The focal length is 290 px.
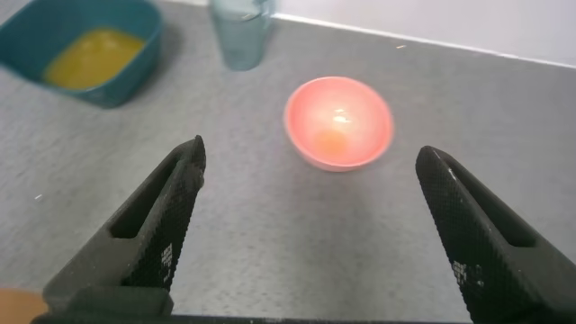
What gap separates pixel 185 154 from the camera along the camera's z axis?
10.7cm

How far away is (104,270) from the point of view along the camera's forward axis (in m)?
0.067

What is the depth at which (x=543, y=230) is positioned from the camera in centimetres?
42.9

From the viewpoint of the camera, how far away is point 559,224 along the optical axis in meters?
0.435

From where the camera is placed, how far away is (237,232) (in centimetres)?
40.1

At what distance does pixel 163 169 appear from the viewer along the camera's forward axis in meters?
0.099

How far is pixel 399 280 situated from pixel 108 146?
1.525ft

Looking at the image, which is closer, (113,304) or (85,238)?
(113,304)

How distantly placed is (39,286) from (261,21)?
0.466 m

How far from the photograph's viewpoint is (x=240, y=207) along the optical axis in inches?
16.40

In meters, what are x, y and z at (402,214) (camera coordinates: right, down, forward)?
(0.171, 0.072, 0.427)

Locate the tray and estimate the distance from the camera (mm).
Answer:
(81, 49), 515 mm

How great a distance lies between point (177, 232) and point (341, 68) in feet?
1.679

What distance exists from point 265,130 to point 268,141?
0.067ft

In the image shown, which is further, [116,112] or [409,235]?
[116,112]

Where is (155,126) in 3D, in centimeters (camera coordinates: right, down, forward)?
(-20.9, -6.2, 46.6)

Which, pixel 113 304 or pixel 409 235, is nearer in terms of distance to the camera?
pixel 113 304

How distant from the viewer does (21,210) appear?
39.6cm
